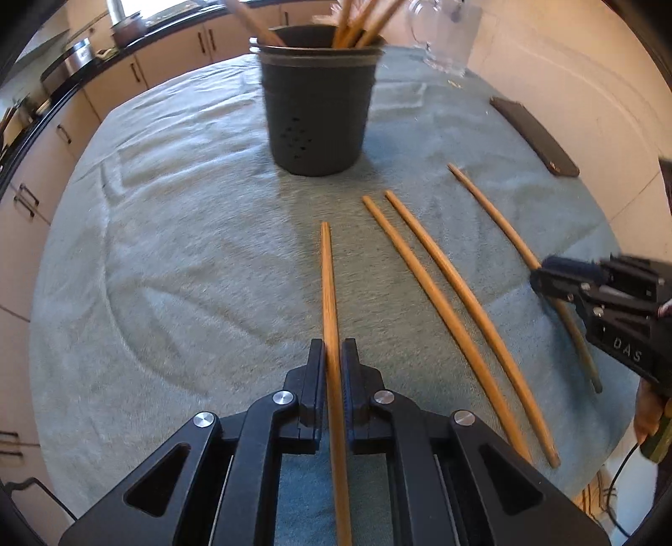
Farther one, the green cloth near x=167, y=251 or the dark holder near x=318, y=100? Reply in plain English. My answer is the green cloth.
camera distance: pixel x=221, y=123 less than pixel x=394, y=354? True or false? False.
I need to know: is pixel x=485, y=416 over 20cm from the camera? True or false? False.
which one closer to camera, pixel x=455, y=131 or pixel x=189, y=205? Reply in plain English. That would be pixel x=189, y=205.
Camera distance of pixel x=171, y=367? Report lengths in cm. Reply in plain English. It's roughly 12.4cm from the lens.
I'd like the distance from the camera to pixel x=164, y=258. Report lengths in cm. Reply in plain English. It's about 15.1cm away.
